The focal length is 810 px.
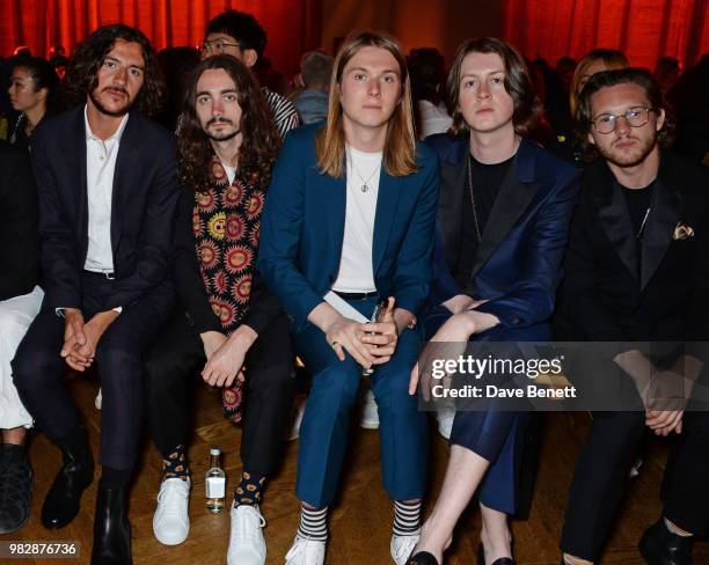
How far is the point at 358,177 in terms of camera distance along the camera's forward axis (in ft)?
8.20

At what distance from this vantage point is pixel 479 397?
226 centimetres

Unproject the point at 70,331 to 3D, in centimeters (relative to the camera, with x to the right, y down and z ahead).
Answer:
(-87, 15, 246)

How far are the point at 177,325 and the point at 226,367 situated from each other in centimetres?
27

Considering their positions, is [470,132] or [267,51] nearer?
[470,132]

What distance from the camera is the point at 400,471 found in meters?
2.28

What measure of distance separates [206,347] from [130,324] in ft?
0.79

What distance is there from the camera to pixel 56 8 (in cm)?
905

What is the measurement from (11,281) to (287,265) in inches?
35.4

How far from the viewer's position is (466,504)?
7.34ft

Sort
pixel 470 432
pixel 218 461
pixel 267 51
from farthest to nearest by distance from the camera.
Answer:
pixel 267 51, pixel 218 461, pixel 470 432

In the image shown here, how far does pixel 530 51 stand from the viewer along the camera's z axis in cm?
1012

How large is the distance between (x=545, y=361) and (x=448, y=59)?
8.44m

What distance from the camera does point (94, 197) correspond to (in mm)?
2604

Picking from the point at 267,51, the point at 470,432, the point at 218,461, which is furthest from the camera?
the point at 267,51

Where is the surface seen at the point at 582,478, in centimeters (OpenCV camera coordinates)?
(63, 55, 224)

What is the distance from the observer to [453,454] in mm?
2258

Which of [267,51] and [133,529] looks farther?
[267,51]

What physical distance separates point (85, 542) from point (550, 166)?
179 centimetres

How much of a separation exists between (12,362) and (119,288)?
1.26 ft

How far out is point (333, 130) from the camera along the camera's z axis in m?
2.48

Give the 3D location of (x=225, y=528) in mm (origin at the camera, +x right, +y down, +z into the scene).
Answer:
(-397, 757, 2480)
